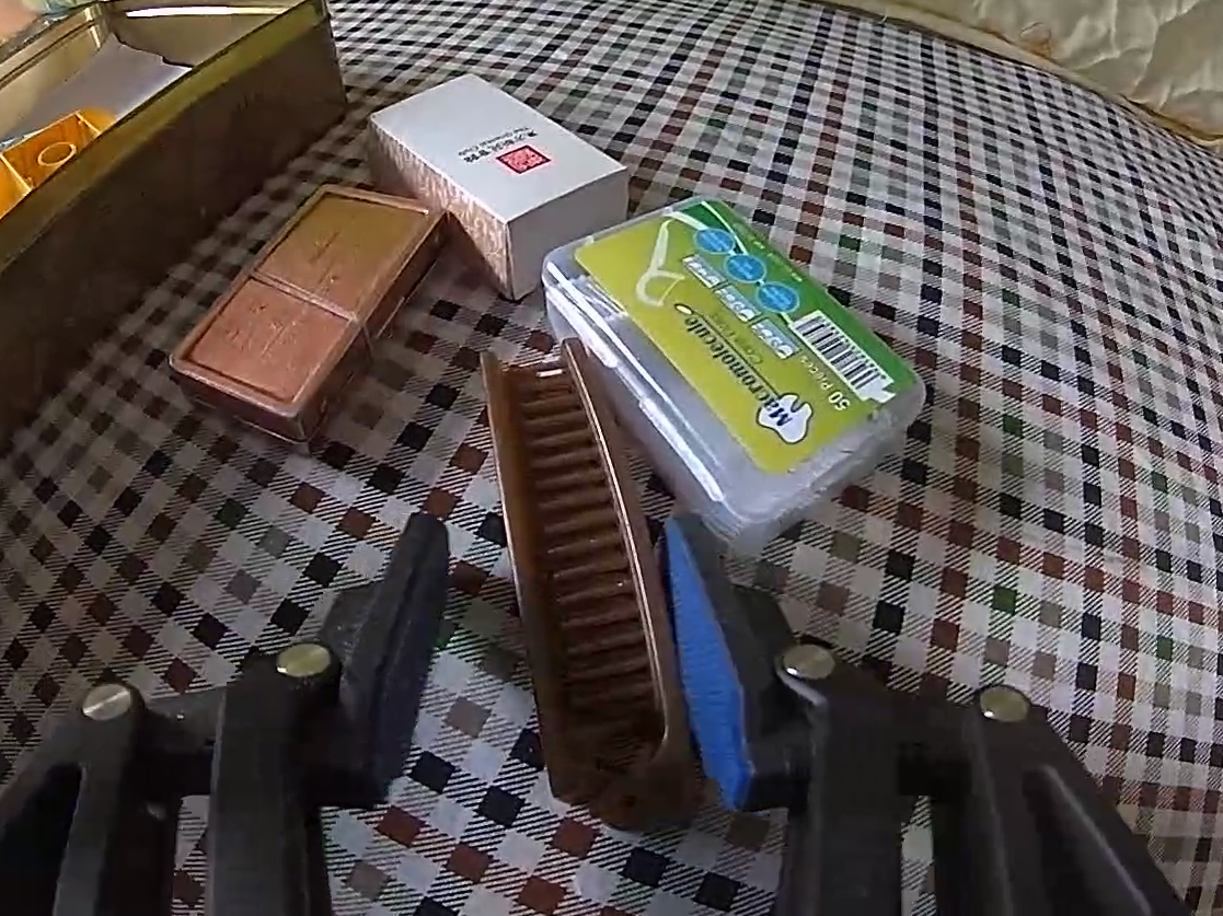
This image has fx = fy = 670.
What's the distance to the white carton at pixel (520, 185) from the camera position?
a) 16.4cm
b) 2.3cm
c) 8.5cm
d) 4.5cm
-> a) 16.4cm
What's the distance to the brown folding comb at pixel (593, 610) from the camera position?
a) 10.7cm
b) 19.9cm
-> a) 10.7cm
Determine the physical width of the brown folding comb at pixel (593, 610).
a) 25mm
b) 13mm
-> a) 25mm
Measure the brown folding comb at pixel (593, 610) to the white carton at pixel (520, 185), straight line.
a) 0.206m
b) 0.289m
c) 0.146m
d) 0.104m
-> d) 0.104m
